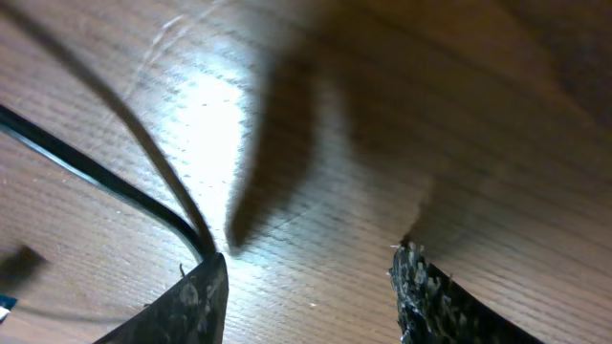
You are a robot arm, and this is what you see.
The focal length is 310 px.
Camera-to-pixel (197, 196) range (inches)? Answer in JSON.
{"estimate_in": 4}

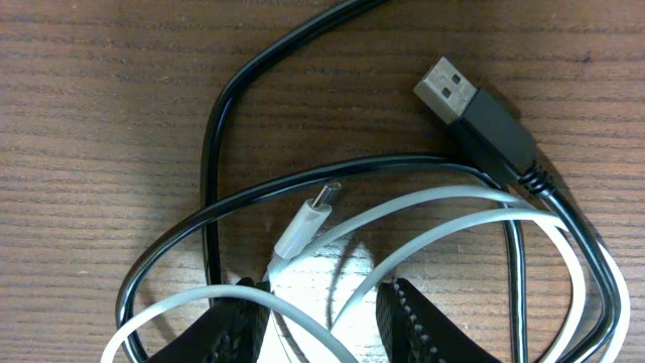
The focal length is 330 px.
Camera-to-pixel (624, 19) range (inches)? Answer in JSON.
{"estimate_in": 3}

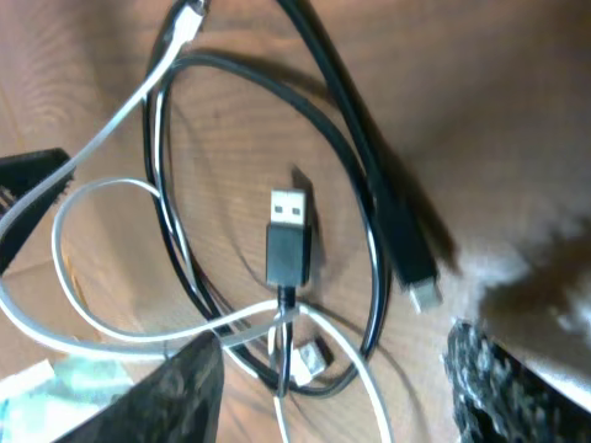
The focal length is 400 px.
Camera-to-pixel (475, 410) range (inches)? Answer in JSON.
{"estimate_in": 3}

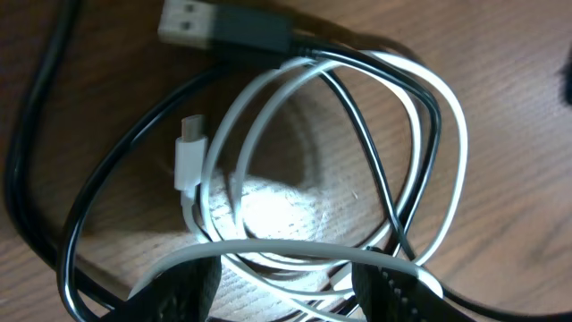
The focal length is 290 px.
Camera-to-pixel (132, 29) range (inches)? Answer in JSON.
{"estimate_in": 3}

